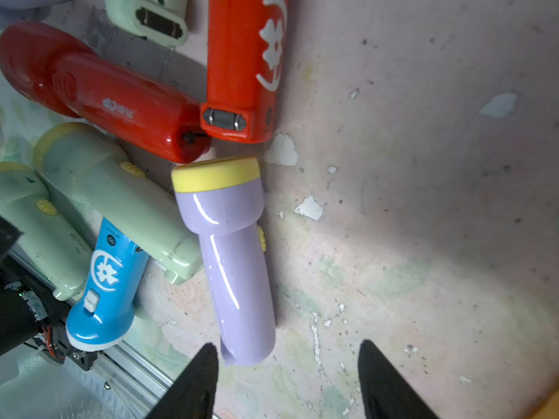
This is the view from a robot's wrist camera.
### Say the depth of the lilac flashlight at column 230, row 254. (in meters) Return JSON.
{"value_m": 0.128}

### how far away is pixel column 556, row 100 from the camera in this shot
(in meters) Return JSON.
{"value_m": 0.094}

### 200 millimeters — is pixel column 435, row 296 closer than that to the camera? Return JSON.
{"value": true}

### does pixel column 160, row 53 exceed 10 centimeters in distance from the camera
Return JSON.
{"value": true}

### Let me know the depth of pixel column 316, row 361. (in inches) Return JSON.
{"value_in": 6.6}

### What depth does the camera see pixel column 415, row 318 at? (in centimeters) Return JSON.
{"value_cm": 13.5}

